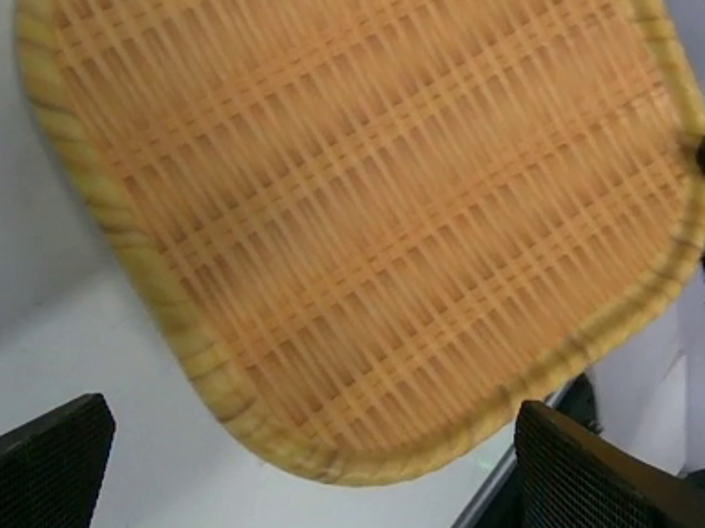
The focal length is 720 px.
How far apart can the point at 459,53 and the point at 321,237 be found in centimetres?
7.5

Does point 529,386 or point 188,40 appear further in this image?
point 529,386

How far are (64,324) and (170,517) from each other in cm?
8.2

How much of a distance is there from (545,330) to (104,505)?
0.15 meters

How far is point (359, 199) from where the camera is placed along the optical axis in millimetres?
219

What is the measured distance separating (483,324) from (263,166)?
84 mm

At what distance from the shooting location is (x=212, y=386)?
191 mm

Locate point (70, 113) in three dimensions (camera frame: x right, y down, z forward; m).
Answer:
(-0.074, -0.039, 0.189)

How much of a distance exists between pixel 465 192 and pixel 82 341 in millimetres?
127

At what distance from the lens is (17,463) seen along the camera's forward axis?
0.10 m

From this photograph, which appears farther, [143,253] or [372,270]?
[372,270]

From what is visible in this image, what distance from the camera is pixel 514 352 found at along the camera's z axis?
0.750ft

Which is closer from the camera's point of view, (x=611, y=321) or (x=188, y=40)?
(x=188, y=40)

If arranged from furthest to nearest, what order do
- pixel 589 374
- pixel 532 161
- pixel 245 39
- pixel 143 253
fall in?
pixel 589 374
pixel 532 161
pixel 245 39
pixel 143 253

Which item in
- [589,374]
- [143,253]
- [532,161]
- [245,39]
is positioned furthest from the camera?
[589,374]

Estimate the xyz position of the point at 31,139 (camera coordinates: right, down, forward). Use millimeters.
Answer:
(-88, -34, 195)

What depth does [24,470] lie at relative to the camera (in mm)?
107

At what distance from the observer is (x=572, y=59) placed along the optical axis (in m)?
0.24

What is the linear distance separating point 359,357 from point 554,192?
0.09m

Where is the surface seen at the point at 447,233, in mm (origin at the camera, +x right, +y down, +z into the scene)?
(30, -9, 227)

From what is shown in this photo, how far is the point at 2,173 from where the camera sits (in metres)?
0.19

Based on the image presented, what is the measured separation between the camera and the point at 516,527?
42.5 centimetres

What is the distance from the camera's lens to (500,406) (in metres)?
0.22
